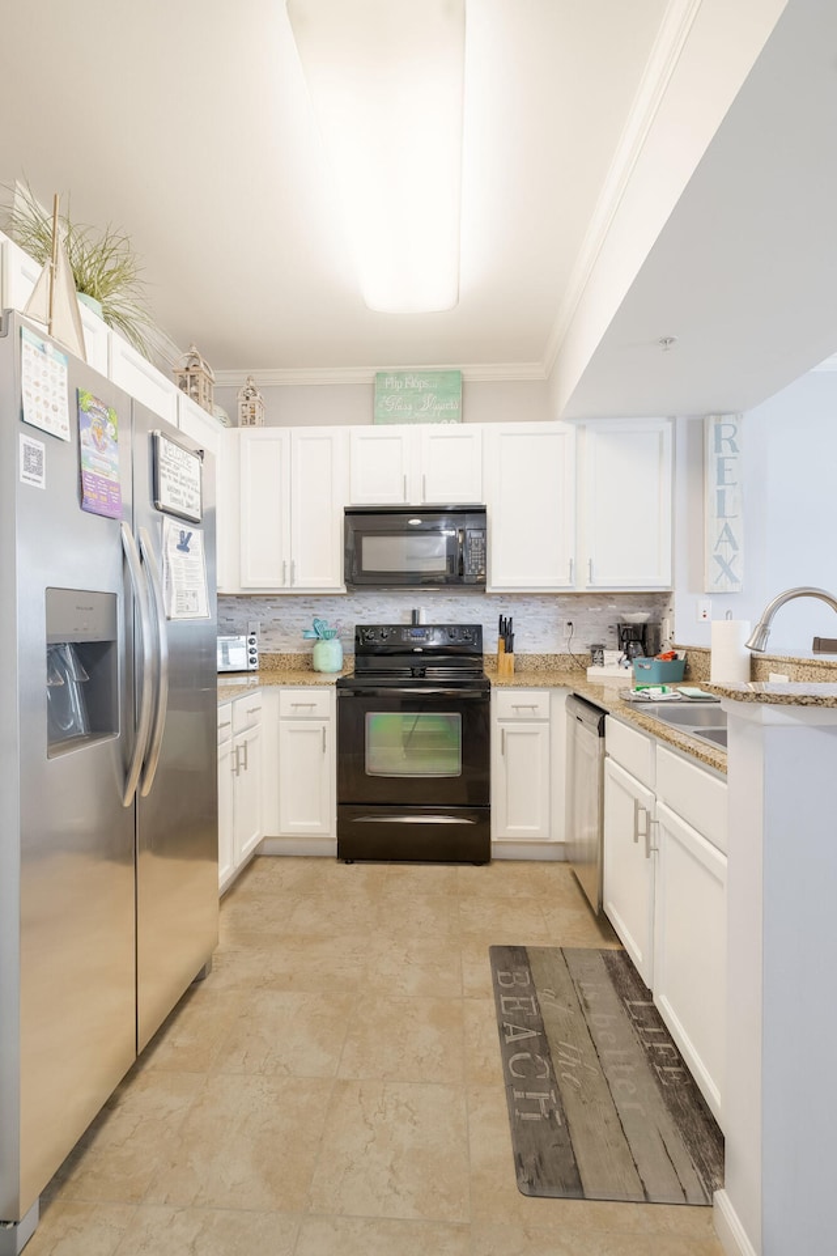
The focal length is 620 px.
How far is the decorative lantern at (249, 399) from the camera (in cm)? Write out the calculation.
Endpoints: (250, 376), (250, 427)
Real size ≈ 28.9 cm
Apparent size = 427 - 376 = 51 px
Distance = focal length * real size / apparent size = 620 * 28.9 / 51 = 351.3 cm
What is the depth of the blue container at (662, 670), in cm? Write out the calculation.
Endpoints: (633, 672), (685, 671)
Real size ≈ 25.2 cm
Apparent size = sqrt((685 - 633)^2 + (672 - 671)^2) = 52 px
Distance = focal length * real size / apparent size = 620 * 25.2 / 52 = 300.5 cm
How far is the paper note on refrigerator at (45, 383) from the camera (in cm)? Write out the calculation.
Endpoints: (23, 325), (67, 441)
Real size ≈ 25.1 cm
Apparent size = sqrt((67 - 23)^2 + (441 - 325)^2) = 124 px
Distance = focal length * real size / apparent size = 620 * 25.1 / 124 = 125.5 cm
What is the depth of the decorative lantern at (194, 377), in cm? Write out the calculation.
Endpoints: (179, 363), (214, 409)
Real size ≈ 29.2 cm
Apparent size = sqrt((214 - 179)^2 + (409 - 363)^2) = 58 px
Distance = focal length * real size / apparent size = 620 * 29.2 / 58 = 312.1 cm
